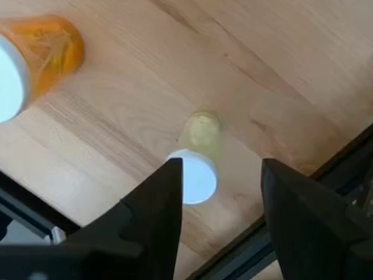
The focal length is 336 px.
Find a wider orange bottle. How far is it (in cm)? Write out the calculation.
Position in the image: (0, 66)
Opposite edges: (3, 19), (14, 116)
Span in pixels = √((14 - 3)² + (116 - 19)²) = 98 px
True span ≈ 4.3 cm
Depth = focal length · true span / span in pixels = 336 · 4.3 / 98 = 14.7 cm
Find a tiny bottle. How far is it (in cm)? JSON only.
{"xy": [195, 167], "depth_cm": 15.1}
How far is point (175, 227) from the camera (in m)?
0.086
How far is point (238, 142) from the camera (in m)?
0.214
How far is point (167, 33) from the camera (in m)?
0.193
